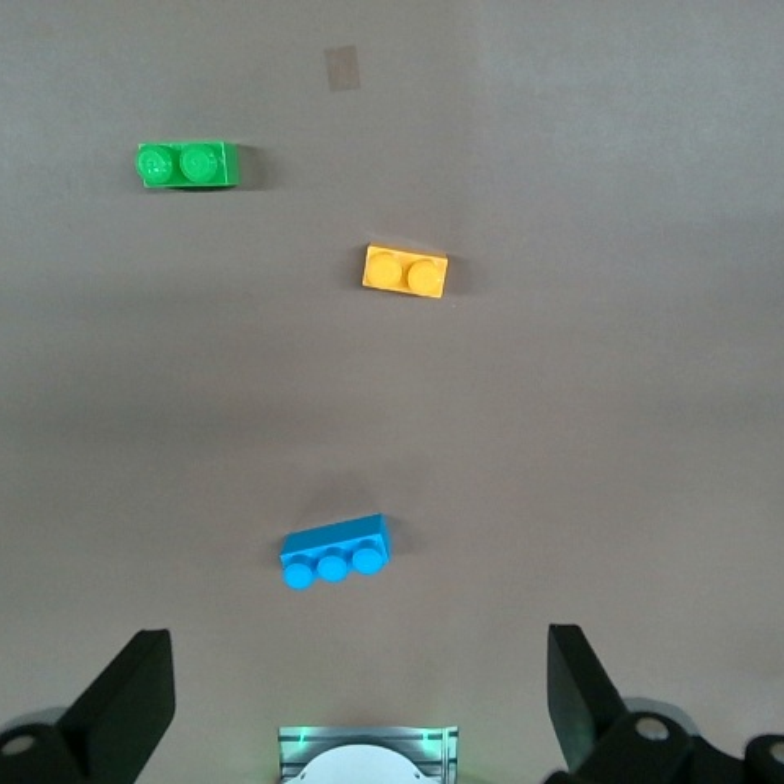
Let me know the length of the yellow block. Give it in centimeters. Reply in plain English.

At full length, the yellow block measures close to 6.0 centimetres.

